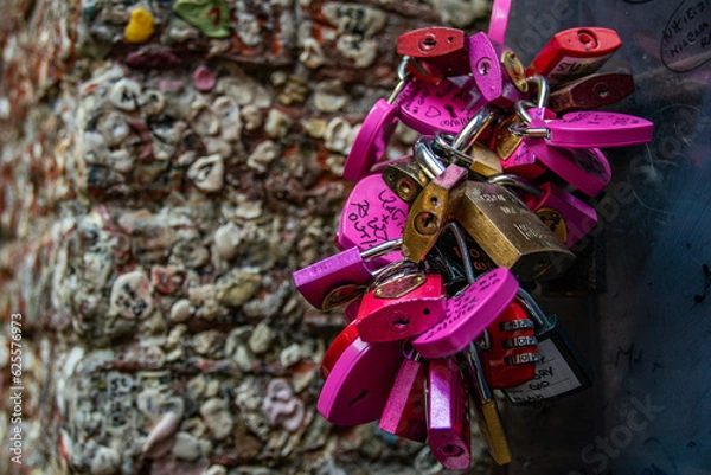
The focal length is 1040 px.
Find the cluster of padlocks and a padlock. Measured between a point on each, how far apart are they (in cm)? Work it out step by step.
Cluster of padlocks: at (468, 233), depth ≈ 40.3 cm
Padlock: at (588, 130), depth ≈ 39.6 cm
Offset across the image ≈ 6.0 cm
Depth offset = 40.3 − 39.6 = 0.7 cm
Distance = √(offset across the image² + depth offset²) = √(6.0² + 0.7²) = 6.0 cm
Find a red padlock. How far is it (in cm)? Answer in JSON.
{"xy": [510, 348], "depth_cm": 38.9}
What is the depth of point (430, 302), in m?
0.37
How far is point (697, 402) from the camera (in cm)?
41.0
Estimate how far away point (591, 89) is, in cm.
42.4
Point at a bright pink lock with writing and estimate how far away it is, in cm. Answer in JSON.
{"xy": [468, 314], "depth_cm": 35.3}
